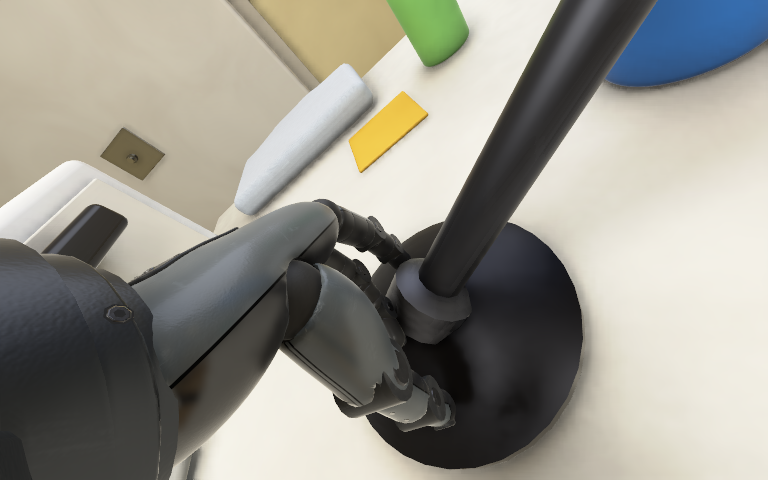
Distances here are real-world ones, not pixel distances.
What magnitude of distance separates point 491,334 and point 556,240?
0.288ft

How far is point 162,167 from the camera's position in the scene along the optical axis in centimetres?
120.7

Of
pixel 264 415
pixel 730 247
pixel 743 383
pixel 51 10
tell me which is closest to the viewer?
pixel 743 383

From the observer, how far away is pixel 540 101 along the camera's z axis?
0.12 m

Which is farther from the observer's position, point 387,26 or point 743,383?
point 387,26

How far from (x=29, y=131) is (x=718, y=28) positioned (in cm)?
172.4

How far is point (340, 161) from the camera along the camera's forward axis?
20.45 inches

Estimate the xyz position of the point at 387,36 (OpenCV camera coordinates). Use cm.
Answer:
(1.4, -81.2, 115.2)

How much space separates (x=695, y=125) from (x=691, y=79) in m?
0.05

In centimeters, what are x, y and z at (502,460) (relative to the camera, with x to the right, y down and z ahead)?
(6.2, 11.5, 15.1)

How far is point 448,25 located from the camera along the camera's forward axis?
1.421 ft

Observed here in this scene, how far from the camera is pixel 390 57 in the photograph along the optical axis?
0.66m

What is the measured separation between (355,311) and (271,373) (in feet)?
0.95

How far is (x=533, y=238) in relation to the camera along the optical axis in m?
0.20

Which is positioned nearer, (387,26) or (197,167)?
(387,26)

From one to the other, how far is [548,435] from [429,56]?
0.51m

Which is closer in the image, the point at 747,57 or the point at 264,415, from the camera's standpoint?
the point at 747,57

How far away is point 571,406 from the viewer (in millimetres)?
154

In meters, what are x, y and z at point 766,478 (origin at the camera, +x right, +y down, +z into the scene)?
(0.144, 0.090, 0.109)

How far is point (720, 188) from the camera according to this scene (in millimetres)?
163

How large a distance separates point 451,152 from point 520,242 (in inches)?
6.65

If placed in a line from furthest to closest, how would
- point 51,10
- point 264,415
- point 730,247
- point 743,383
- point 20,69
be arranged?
point 20,69, point 51,10, point 264,415, point 730,247, point 743,383

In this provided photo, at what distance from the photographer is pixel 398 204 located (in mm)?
343
